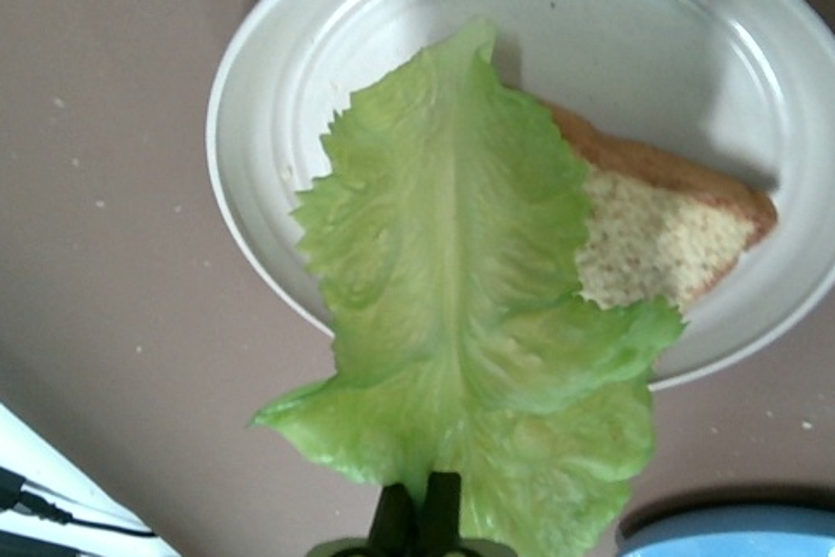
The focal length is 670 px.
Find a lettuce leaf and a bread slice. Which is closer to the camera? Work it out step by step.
Lettuce leaf: at (478, 369), depth: about 15.7 cm
Bread slice: at (675, 223), depth: about 20.5 cm
Compare the depths: 15.7 < 20.5
Closer: lettuce leaf
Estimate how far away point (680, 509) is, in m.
0.42
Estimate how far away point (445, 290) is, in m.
0.16
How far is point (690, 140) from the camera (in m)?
0.20
